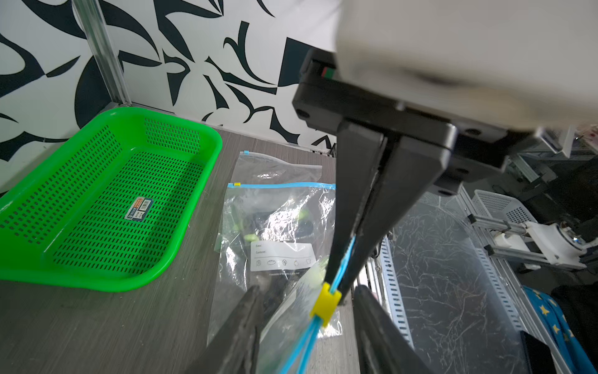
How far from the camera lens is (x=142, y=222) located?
0.432m

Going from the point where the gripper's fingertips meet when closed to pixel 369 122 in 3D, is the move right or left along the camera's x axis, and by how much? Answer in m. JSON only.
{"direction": "right", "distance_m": 0.028}

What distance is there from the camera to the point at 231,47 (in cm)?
57.5

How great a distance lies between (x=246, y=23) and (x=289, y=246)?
52.7cm

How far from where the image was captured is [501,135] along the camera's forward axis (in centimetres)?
8.8

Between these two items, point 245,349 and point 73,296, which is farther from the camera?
point 73,296

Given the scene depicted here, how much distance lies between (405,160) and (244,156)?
589 millimetres

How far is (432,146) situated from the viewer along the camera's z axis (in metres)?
0.083

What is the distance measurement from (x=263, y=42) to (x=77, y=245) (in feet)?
1.908

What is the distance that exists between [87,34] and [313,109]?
29.89 inches

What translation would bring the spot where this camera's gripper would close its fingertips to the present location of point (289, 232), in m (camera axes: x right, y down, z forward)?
(-0.033, 0.057, 0.360)

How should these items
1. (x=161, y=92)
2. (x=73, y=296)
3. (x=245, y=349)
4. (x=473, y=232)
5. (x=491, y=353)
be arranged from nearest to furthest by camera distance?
(x=245, y=349)
(x=73, y=296)
(x=491, y=353)
(x=161, y=92)
(x=473, y=232)

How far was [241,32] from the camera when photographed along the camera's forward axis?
0.549 meters

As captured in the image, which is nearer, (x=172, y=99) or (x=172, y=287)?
(x=172, y=287)

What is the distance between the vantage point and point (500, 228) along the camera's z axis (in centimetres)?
76.1

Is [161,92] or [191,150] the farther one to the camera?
[161,92]

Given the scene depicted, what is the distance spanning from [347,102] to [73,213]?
0.567m

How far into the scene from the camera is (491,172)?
101mm

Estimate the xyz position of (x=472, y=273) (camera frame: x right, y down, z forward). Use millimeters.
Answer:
(507, 264, 629)

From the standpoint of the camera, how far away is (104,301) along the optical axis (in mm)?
354

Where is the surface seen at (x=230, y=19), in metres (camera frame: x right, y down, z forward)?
(-0.188, -0.381, 0.529)

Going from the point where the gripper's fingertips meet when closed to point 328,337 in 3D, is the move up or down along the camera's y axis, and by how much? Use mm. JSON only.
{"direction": "down", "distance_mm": 242}

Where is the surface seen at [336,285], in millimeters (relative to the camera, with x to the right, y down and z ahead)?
(15, 45, 95)

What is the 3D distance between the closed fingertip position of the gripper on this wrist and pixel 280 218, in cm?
37.2

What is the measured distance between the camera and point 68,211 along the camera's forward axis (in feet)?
1.293

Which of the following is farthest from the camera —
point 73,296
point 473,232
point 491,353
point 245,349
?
point 473,232

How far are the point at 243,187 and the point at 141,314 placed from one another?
272 millimetres
